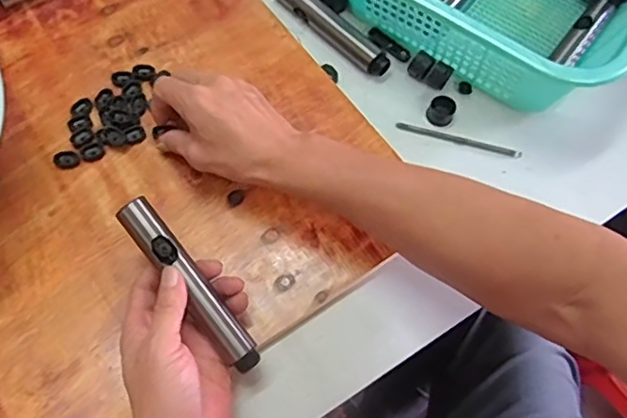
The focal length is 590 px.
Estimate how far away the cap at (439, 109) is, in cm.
56.4
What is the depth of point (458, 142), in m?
0.557
